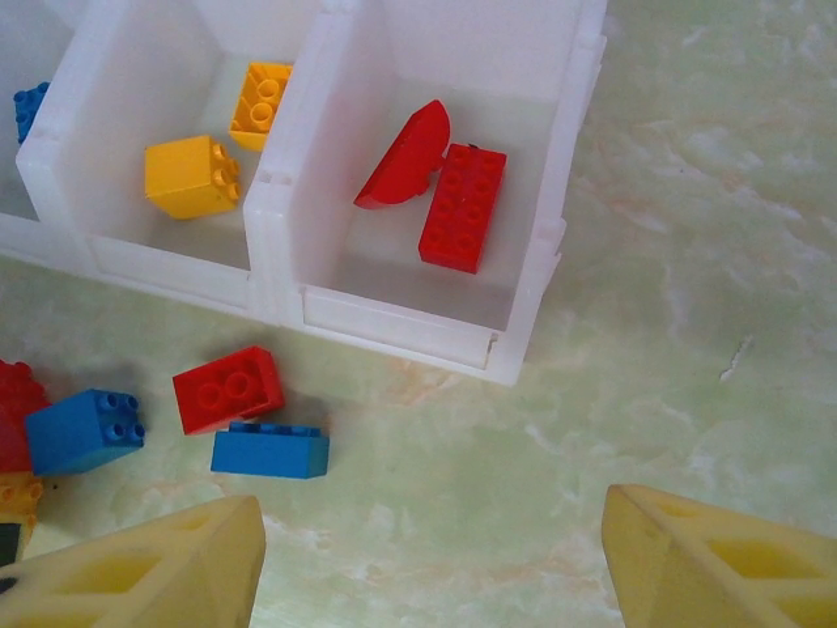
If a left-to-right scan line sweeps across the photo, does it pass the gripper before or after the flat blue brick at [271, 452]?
after
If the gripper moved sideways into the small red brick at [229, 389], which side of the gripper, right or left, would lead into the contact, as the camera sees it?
left
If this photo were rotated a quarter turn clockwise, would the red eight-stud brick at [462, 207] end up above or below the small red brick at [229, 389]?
below
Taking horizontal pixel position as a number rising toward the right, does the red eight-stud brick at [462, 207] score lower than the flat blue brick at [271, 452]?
no
